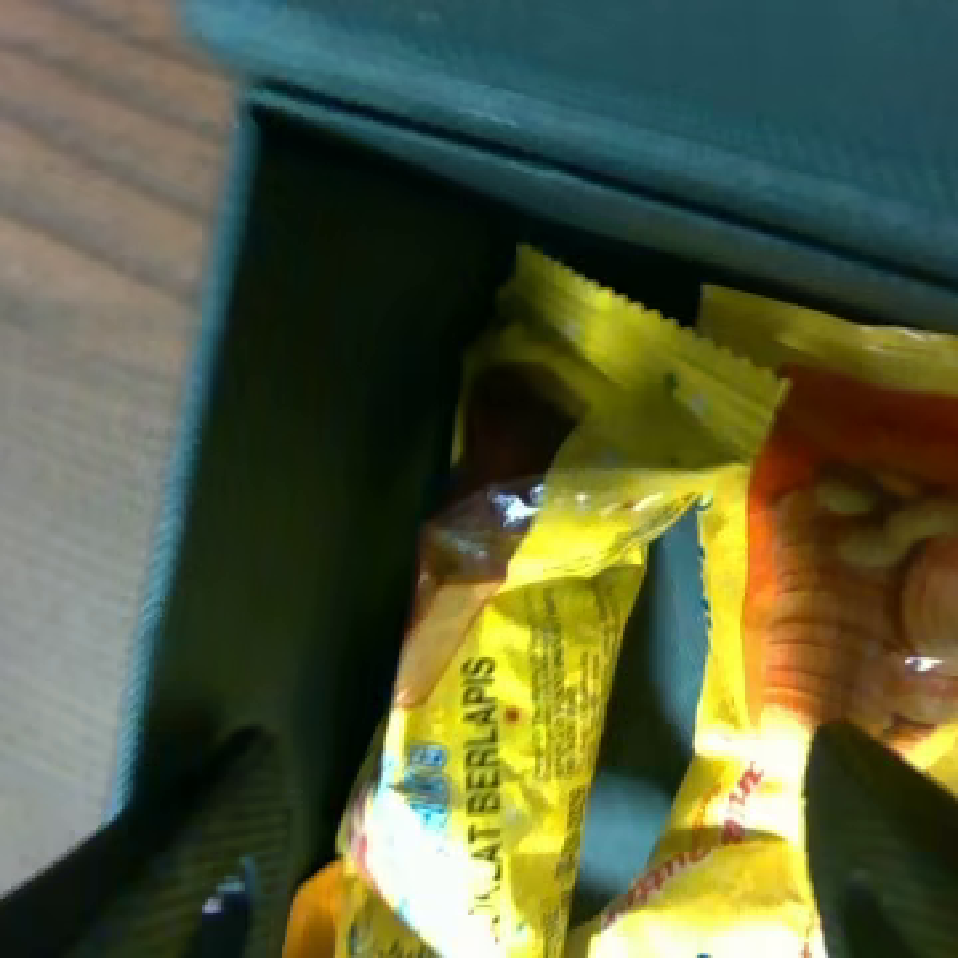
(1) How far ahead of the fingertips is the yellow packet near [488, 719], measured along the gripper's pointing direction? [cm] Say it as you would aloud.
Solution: two centimetres
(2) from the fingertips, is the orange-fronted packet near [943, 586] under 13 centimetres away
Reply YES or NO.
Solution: YES
